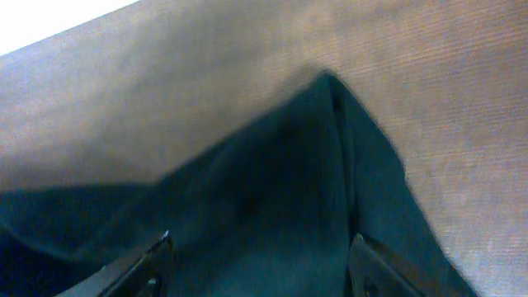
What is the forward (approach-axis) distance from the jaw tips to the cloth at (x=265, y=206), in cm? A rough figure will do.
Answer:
8cm
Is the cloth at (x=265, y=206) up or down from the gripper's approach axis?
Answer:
down
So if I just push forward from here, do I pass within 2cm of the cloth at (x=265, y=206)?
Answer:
nope
